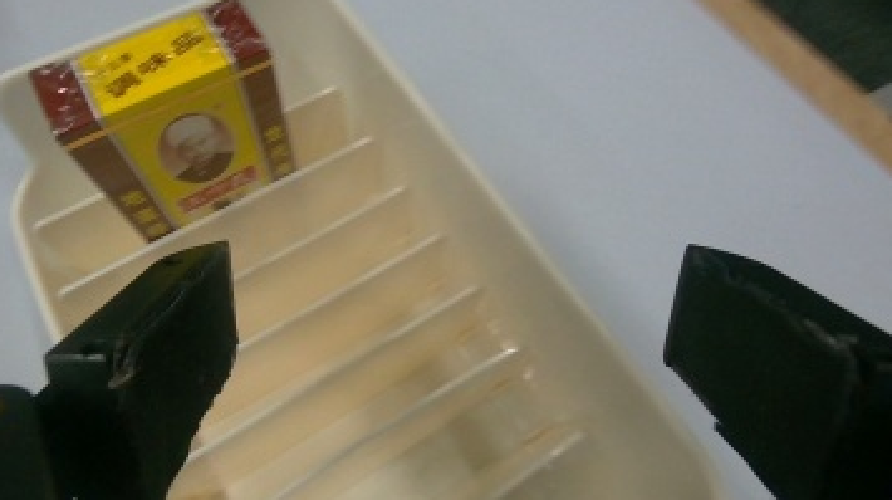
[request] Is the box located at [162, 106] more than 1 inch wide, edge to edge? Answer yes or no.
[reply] Yes
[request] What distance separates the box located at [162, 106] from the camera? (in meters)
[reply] Close to 0.143 meters.
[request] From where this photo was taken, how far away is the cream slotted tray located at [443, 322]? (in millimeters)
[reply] It's about 189 millimeters away.
